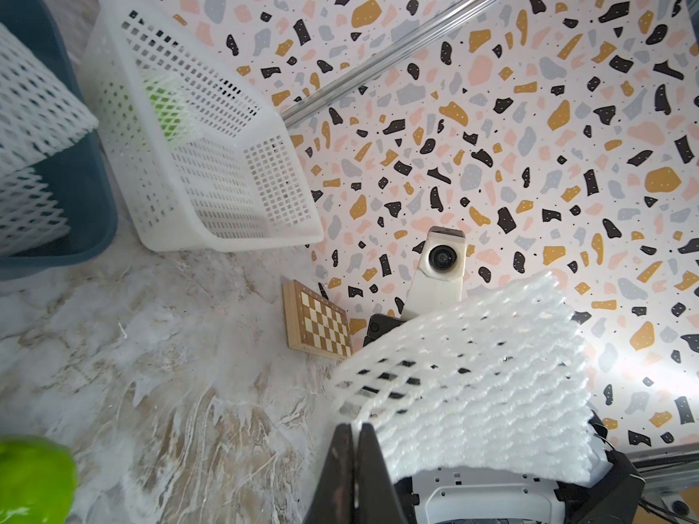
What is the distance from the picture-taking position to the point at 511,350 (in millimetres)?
105

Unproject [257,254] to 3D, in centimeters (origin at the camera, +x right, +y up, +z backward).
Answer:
(-16.4, 1.0, -53.4)

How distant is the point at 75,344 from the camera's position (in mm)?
247

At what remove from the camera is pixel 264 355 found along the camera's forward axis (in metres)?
0.456

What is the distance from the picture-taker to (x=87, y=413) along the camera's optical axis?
237mm

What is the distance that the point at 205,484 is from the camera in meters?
0.301

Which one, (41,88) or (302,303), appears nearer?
(41,88)

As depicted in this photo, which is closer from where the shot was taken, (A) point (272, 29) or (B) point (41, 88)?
(B) point (41, 88)

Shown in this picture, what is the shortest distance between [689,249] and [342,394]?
0.883 m

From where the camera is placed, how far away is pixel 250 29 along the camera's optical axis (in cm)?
55.5

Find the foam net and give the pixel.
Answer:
[467,386]

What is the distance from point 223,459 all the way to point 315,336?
25.5 cm

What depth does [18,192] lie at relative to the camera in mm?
223

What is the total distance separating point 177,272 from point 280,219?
248 millimetres

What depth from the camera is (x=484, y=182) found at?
0.699 metres

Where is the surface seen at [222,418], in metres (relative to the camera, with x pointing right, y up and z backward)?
(-0.149, -0.174, -0.346)

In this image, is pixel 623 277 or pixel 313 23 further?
pixel 623 277

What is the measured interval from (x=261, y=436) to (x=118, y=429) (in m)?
0.181
